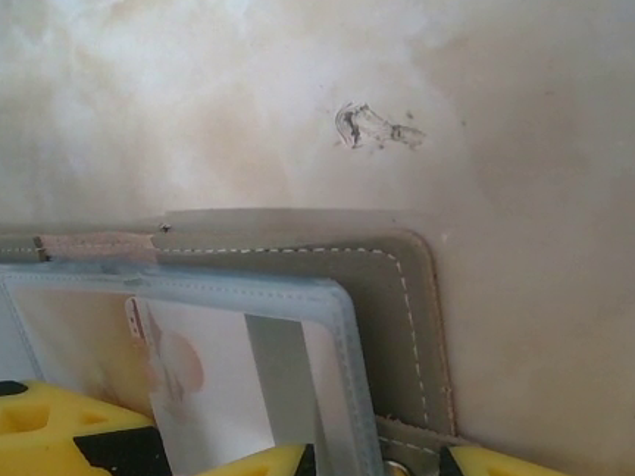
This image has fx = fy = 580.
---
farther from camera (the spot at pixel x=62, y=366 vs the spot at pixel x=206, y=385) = spot at pixel x=62, y=366
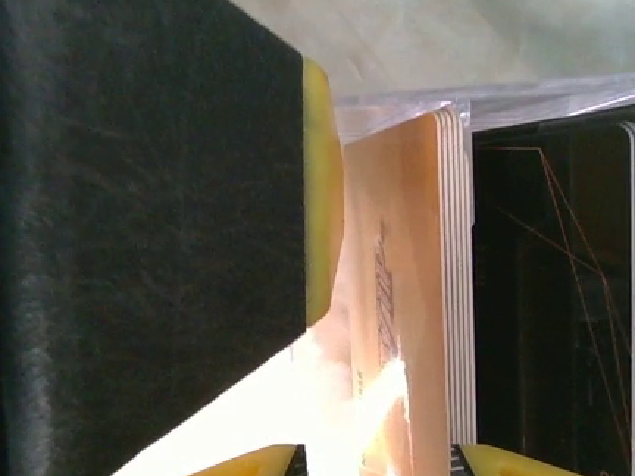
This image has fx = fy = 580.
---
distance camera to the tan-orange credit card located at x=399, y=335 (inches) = 4.6
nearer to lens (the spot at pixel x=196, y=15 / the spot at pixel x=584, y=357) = spot at pixel x=196, y=15
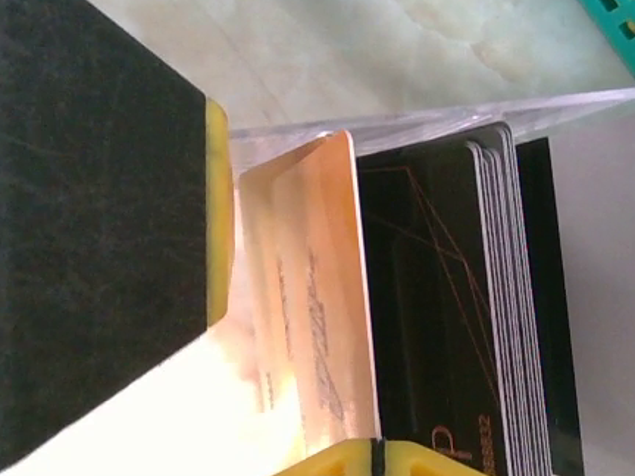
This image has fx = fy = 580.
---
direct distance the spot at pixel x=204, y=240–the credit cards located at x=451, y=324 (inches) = 2.3
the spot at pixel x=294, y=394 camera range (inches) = 6.2
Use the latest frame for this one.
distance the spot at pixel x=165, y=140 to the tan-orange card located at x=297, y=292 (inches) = 2.5
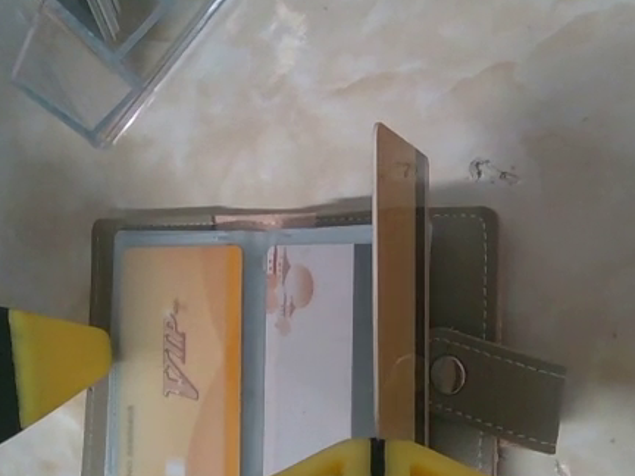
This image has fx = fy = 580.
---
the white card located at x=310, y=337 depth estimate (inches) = 6.8
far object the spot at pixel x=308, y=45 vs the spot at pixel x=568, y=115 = spot at pixel x=308, y=45
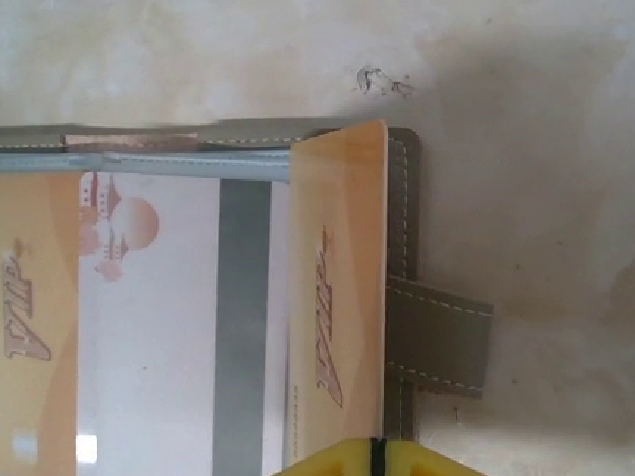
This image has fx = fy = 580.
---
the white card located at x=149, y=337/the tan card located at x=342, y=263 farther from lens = white card
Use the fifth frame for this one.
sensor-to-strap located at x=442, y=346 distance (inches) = 5.3
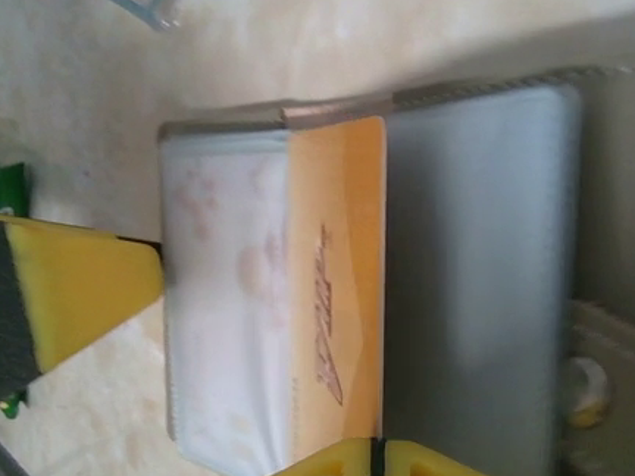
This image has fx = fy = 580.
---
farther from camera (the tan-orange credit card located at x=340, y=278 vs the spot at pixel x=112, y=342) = spot at pixel x=112, y=342
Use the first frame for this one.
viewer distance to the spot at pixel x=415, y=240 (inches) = 3.4
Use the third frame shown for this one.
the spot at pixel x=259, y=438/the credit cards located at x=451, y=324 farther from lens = spot at pixel x=259, y=438
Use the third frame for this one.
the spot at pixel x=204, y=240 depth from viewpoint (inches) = 3.6
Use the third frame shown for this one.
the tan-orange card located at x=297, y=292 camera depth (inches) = 5.5
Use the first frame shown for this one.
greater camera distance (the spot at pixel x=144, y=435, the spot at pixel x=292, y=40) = spot at pixel x=144, y=435
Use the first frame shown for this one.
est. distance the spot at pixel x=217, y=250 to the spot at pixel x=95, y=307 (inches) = 1.2
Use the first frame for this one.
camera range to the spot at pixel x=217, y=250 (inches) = 4.5
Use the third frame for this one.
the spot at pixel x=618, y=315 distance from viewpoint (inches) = 4.8
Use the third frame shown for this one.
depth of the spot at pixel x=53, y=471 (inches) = 6.5
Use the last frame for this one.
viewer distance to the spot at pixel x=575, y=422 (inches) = 3.7
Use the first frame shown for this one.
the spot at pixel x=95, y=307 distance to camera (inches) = 4.9
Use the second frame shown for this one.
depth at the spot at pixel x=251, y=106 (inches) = 2.7
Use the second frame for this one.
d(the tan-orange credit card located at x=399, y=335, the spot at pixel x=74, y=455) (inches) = 2.8
